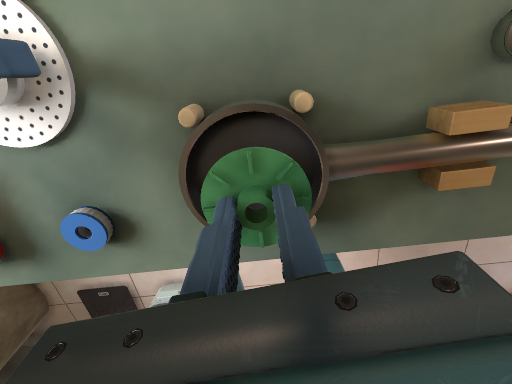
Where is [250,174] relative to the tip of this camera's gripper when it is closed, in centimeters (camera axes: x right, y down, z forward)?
(-0.3, -1.8, -0.5)

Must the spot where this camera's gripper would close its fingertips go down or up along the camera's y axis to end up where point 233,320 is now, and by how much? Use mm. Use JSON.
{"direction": "down", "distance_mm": 22}

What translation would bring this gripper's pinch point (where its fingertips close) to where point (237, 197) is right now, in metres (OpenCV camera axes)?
(-0.012, -0.004, 0.001)

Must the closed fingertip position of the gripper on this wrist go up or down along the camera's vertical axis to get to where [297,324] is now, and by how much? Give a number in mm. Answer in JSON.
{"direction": "down", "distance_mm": 20}

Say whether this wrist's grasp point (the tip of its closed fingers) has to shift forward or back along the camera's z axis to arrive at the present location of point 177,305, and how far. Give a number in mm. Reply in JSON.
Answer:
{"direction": "back", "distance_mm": 87}

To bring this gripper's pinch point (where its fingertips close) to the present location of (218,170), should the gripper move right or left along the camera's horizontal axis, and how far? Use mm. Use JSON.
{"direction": "left", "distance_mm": 22}

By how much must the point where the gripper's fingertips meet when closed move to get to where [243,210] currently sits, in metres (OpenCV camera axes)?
(-0.007, 0.003, -0.010)

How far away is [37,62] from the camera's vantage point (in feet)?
0.581

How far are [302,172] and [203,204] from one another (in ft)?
0.206

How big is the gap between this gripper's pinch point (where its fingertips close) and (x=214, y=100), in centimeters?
9.3

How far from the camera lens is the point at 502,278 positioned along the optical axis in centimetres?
144.1

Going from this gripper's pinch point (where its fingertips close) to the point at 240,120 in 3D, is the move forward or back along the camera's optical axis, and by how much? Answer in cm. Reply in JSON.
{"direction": "forward", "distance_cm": 3.5}

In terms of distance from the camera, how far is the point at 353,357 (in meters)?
0.047

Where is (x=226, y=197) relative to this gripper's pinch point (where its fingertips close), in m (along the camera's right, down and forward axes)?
(-0.017, -0.005, -0.006)

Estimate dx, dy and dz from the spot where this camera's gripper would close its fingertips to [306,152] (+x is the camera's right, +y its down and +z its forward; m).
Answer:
(0.039, -0.039, 0.046)

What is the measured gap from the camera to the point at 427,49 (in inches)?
7.04

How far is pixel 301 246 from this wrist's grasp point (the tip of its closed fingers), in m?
0.063

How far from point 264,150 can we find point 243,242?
64 mm

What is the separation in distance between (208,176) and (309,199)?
61 millimetres

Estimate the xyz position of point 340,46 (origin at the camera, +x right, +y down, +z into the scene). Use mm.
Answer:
(59, -102, 178)
